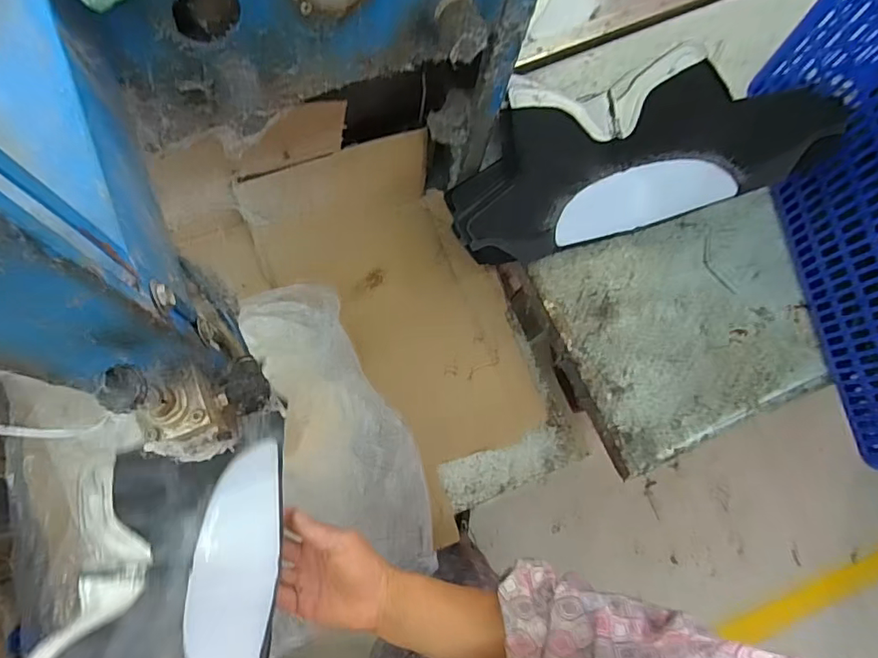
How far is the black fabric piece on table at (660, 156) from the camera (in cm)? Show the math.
Endpoints: (451, 216), (842, 100)
Real size ≈ 46.6 cm
Size in pixels = √((842 − 451)² + (216 − 100)²) = 408 px
Focal length ≈ 510 px
Depth = focal length × real size / size in pixels = 510 × 46.6 / 408 = 58.2 cm
